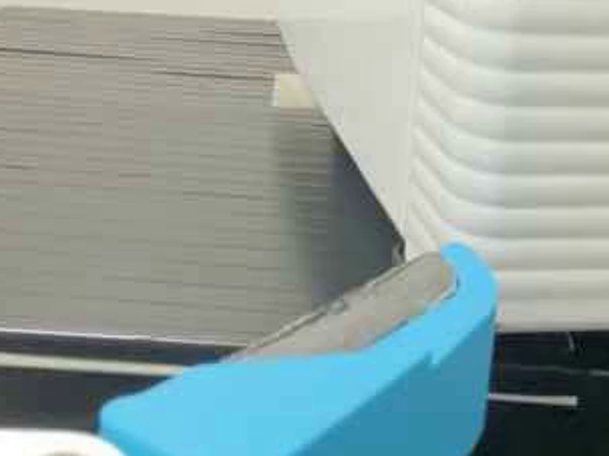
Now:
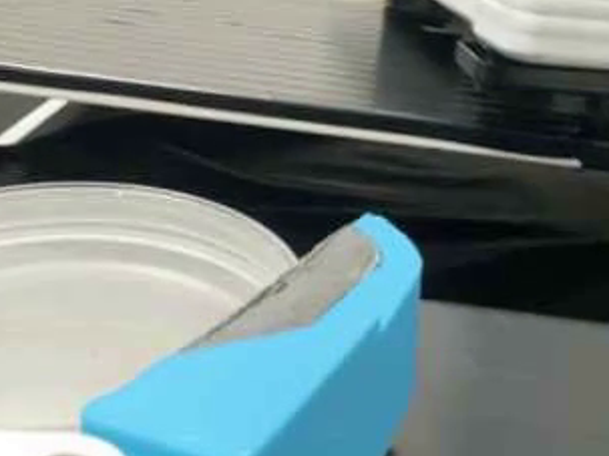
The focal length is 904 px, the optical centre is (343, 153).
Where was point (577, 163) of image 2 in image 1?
[576, 402]
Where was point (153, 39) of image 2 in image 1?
[12, 224]
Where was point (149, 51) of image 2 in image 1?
out of view
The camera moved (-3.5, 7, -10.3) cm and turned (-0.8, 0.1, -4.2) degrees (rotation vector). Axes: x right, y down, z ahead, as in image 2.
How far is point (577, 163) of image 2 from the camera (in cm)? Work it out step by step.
Match in image 1: (576, 402)
Lens distortion: small
With the camera's turn undone = (576, 402) rotated by (0.8, -0.1, 4.2) degrees = (555, 405)
Parallax in y = 405 - 163 = 242 px
Pixels from centre = 405 - 153 = 252 px
Depth = (focal length * move down - pixels from centre * move ahead) / parallax = (904 * 7 - 252 * (-10.3)) / 242 = (6328 - (-2595.6)) / 242 = 8923.6 / 242 = 36.9 cm
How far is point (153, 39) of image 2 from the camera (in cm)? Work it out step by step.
Match in image 1: (12, 224)
Lens distortion: small
With the camera's turn undone = (12, 224) rotated by (0.8, -0.1, 4.2) degrees = (7, 187)
Parallax in y = 187 - 39 = 148 px
Pixels from centre = 187 - 153 = 34 px
Depth = (focal length * move down - pixels from centre * move ahead) / parallax = (904 * 7 - 34 * (-10.3)) / 148 = (6328 - (-350.2)) / 148 = 6678.2 / 148 = 45.1 cm
